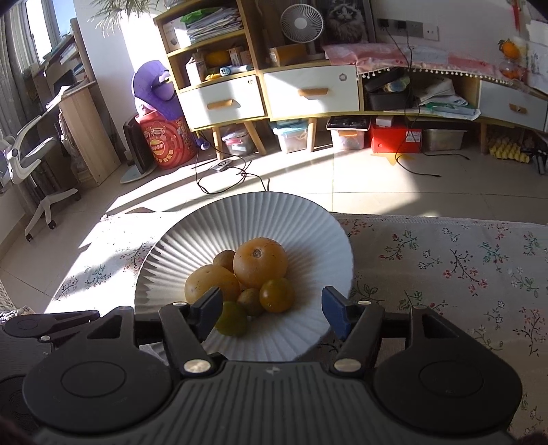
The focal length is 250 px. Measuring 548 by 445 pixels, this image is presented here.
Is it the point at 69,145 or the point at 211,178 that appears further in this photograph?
the point at 69,145

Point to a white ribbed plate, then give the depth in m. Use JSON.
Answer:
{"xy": [319, 233], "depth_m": 0.243}

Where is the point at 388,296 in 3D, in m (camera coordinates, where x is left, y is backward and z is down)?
(-0.106, -0.209, 0.058)

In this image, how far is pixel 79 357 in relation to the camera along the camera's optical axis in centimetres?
4.5

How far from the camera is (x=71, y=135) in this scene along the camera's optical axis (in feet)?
3.89

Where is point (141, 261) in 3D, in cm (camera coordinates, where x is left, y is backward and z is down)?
(16.9, -30.0, 3.7)

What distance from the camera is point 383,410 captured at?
0.04 metres

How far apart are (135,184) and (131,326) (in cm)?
144.0

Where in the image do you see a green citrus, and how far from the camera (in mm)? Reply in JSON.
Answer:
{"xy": [232, 320], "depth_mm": 187}

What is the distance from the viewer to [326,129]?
106.7 centimetres

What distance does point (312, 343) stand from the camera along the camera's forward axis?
0.520 ft

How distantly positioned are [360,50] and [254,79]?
0.43 metres

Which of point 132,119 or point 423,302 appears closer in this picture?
point 423,302

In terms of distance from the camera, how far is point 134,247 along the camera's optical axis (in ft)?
1.06

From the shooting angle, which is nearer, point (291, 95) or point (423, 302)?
point (423, 302)

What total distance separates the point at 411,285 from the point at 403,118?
3.169 feet

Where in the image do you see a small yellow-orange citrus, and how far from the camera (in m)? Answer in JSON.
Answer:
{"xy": [276, 294], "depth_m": 0.197}

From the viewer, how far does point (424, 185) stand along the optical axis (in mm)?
796

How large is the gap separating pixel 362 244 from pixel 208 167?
1059 millimetres

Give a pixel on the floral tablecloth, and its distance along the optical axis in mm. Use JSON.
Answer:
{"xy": [445, 260], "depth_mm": 220}

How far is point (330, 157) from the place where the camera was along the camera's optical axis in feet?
3.39
